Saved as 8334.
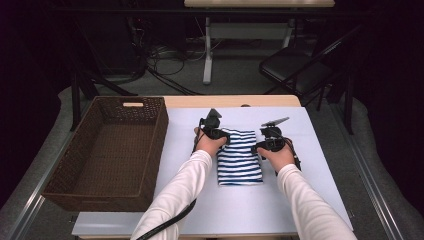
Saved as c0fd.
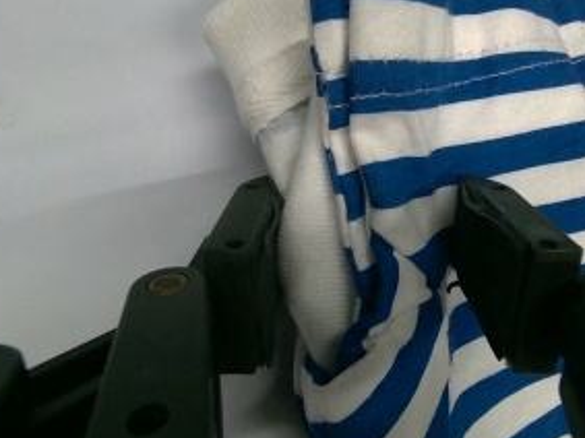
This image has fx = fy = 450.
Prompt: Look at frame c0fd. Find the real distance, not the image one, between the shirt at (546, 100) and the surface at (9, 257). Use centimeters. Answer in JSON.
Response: {"value_cm": 11.8}

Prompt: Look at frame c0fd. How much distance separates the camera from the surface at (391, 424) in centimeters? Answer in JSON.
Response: {"value_cm": 7.5}

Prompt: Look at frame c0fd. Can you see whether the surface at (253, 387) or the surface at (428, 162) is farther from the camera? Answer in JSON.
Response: {"value": "surface at (253, 387)"}

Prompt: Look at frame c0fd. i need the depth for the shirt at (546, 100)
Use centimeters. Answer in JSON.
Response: {"value_cm": 9.3}

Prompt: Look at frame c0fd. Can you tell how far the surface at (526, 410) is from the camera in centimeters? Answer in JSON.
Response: {"value_cm": 9.8}

